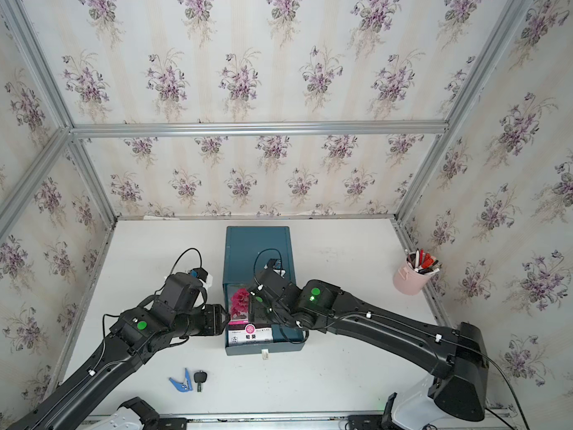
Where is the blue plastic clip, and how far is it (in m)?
(186, 386), 0.801 m
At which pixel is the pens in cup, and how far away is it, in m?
(422, 263), 0.965 m
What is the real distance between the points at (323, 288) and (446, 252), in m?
0.752
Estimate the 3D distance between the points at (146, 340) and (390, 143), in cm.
99.3
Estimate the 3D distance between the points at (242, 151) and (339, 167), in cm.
36.3
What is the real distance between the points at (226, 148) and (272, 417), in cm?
83.0
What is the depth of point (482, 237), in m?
0.875
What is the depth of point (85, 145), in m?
1.006
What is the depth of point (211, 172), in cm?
111.3
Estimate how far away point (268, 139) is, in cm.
102.5
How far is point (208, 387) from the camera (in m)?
0.820
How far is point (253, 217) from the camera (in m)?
1.256
